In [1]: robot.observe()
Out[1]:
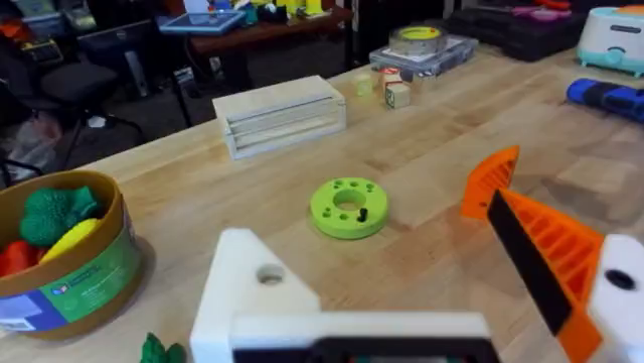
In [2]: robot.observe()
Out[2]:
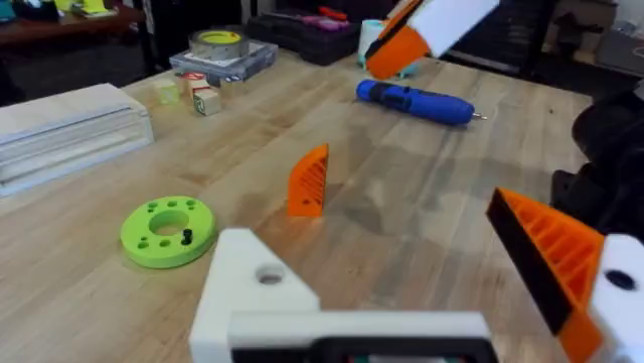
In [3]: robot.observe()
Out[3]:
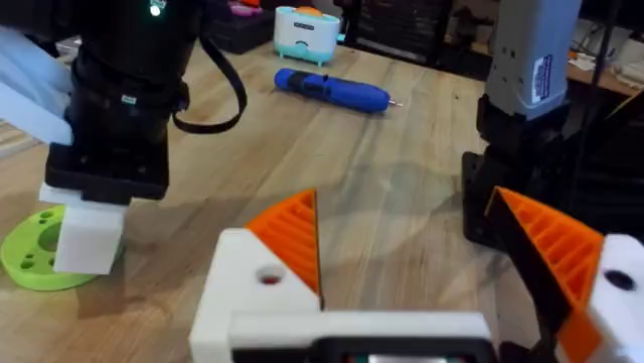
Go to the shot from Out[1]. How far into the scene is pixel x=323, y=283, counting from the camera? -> Approx. 14.0 inches.
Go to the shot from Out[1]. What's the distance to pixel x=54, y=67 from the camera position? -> Approx. 91.1 inches.
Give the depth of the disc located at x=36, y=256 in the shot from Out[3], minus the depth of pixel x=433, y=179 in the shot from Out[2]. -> -7.9 inches.
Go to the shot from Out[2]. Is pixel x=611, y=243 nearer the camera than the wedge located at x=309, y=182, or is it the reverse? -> Pixel x=611, y=243.
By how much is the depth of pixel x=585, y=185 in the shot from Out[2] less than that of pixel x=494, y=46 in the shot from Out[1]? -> 15.7 inches.
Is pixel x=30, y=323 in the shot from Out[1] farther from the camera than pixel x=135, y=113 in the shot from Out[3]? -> Yes.
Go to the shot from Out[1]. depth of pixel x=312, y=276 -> Approx. 14.3 inches.
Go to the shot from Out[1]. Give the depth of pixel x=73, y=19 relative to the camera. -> Approx. 122.7 inches.
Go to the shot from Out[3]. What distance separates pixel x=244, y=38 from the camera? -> Approx. 30.2 inches.
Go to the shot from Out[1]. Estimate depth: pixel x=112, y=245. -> Approx. 12.4 inches.
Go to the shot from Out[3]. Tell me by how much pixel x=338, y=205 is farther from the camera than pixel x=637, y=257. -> Approx. 12.7 inches.
